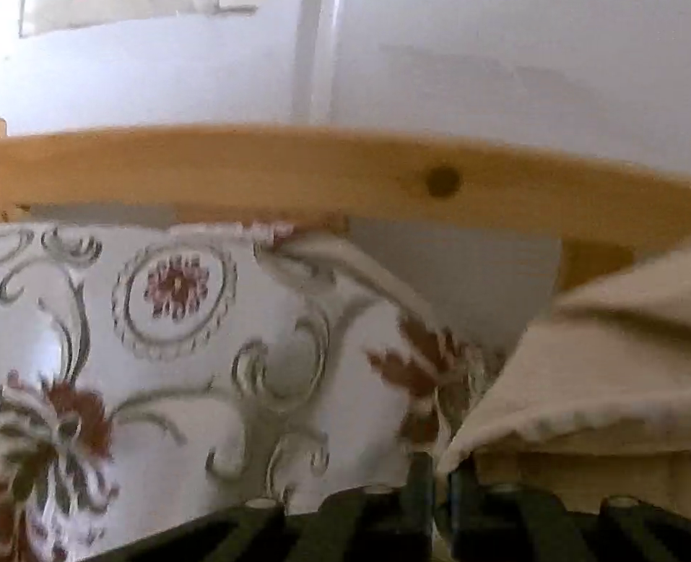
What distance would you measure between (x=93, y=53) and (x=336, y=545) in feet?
1.504

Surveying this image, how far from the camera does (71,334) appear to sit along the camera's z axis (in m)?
0.233

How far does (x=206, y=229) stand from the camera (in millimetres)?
329

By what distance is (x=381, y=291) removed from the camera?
0.338 metres

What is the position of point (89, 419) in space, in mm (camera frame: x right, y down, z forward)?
(-115, 57, 212)

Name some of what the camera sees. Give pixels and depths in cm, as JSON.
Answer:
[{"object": "floral bedspread", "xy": [95, 383], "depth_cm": 22.6}, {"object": "wooden bed rail", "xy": [306, 175], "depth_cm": 33.8}]

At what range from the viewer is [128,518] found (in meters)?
0.195

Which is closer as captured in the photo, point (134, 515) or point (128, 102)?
point (134, 515)

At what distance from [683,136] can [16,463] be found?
1.510 ft

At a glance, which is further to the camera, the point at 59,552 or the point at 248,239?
the point at 248,239

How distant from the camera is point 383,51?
0.367m

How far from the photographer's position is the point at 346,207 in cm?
33.8

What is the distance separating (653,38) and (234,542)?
41.7 centimetres

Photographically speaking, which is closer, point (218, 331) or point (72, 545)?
point (72, 545)

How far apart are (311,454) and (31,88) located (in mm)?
421

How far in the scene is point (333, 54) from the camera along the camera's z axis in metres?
0.373

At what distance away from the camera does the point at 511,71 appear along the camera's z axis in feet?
1.163

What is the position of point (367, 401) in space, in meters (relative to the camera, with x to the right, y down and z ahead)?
(0.011, 0.065, 0.283)
